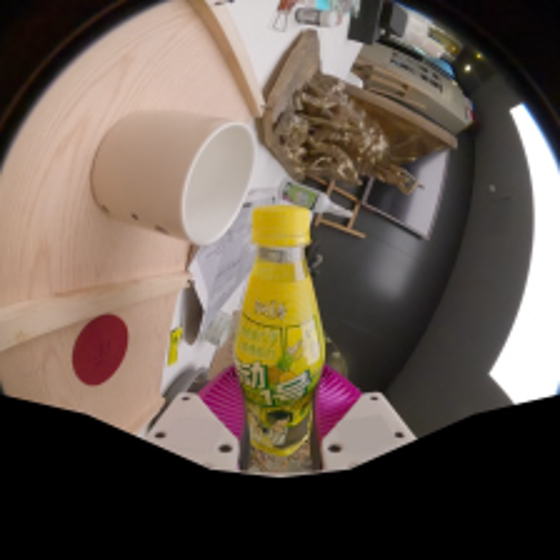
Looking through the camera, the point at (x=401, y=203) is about 206 cm away.
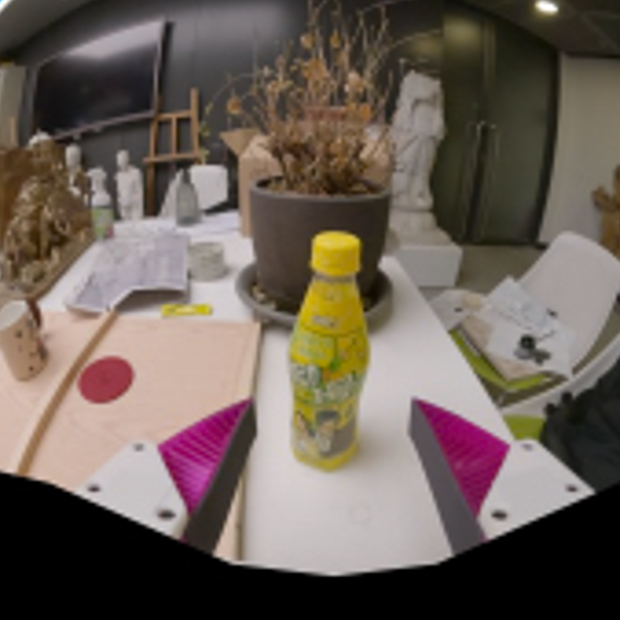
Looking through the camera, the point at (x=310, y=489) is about 27 cm away.
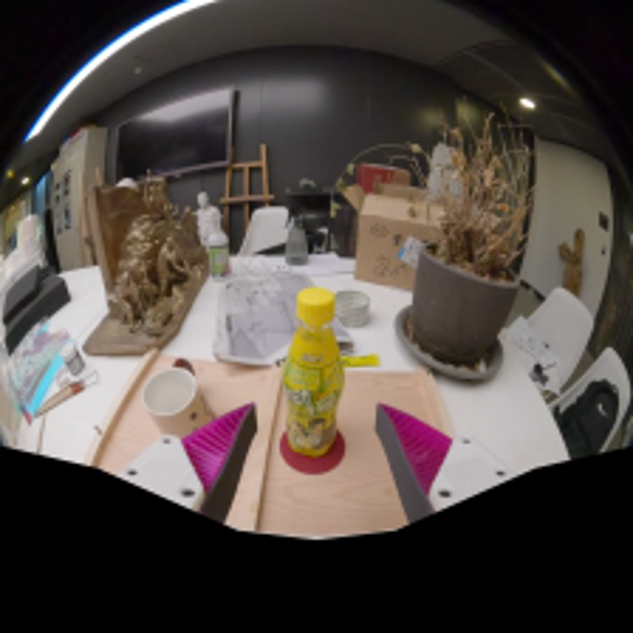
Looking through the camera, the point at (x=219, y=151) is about 182 cm away.
